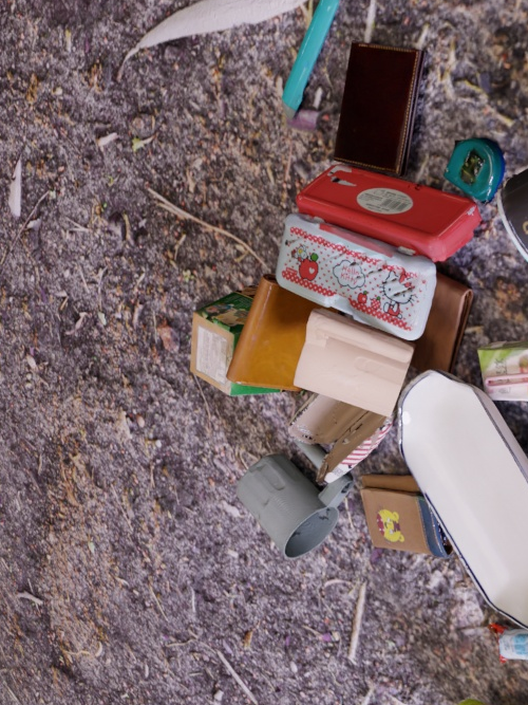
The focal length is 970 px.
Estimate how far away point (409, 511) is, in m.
1.048
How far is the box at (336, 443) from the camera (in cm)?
107.2
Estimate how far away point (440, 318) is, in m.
0.984
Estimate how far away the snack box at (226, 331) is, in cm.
114.2
